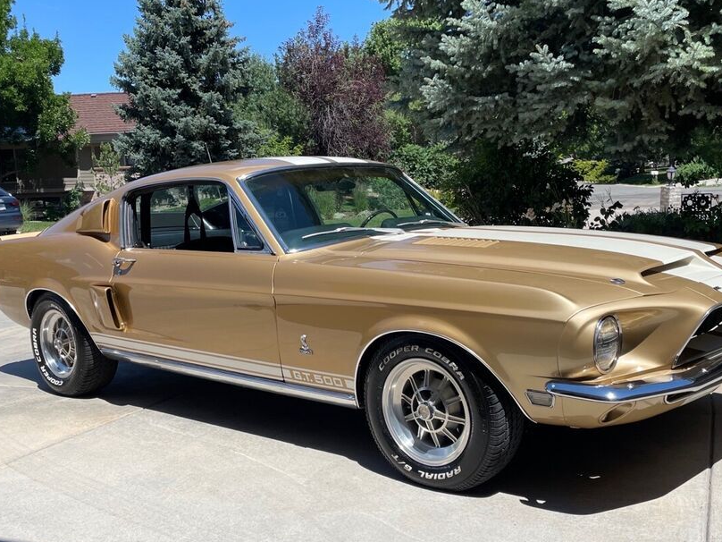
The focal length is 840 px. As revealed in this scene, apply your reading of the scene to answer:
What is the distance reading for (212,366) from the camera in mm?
5076

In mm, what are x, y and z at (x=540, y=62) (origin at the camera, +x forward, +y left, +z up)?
(7761, -1642, 1906)

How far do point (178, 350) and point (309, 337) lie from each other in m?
1.17

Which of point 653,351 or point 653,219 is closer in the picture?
point 653,351

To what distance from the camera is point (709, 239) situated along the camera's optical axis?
8098mm

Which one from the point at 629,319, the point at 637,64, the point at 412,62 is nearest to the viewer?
the point at 629,319

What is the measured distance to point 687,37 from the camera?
22.5 ft

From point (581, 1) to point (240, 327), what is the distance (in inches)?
189

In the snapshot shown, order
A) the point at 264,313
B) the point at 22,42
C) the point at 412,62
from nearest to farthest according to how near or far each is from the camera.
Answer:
the point at 264,313 < the point at 412,62 < the point at 22,42

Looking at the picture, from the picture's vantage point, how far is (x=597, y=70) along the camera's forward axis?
768 cm

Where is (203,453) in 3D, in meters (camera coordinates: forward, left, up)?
(4.88, 0.92, -1.06)

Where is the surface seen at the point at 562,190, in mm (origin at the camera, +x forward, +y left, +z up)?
(9695, -2322, 929)

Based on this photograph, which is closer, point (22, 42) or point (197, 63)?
point (197, 63)

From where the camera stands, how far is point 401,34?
30.9 ft

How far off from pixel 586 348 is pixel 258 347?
1969 mm

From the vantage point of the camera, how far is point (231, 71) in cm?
2476

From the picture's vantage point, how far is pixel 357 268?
435 cm

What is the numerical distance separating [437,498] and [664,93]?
191 inches

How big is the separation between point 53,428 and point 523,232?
10.7 feet

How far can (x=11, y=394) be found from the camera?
21.0 feet

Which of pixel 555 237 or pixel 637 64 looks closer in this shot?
pixel 555 237

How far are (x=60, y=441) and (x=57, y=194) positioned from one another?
104 ft

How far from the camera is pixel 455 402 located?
4.02 metres
